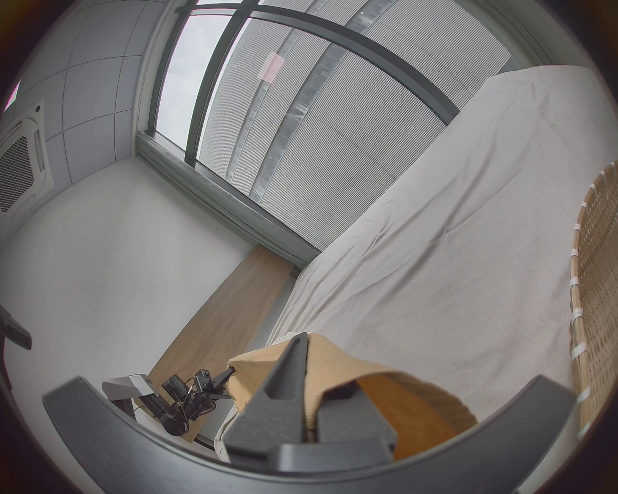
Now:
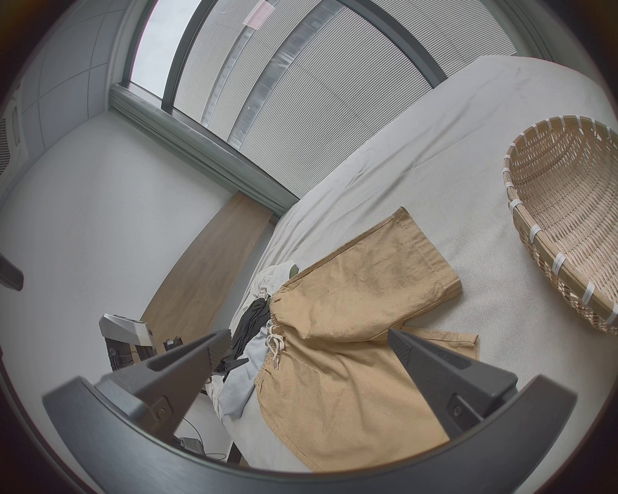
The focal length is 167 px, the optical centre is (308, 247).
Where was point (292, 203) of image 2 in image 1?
[313, 256]
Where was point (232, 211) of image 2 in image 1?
[252, 265]
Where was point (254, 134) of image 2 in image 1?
[274, 187]
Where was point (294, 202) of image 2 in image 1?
[314, 255]
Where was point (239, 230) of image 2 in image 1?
[259, 285]
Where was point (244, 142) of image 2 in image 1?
[265, 195]
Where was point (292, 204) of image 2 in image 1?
[312, 258]
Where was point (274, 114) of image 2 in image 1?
[290, 169]
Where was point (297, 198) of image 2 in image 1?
[318, 250]
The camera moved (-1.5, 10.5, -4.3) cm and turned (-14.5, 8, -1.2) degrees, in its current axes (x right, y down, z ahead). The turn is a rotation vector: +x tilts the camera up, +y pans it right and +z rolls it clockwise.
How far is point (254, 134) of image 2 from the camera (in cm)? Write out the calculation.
Match in image 1: (274, 187)
Lens distortion: too large to triangulate
Estimated depth ≈ 112.7 cm
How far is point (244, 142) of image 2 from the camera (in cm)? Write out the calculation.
Match in image 1: (265, 195)
Lens distortion: too large to triangulate
Estimated depth ≈ 119.7 cm
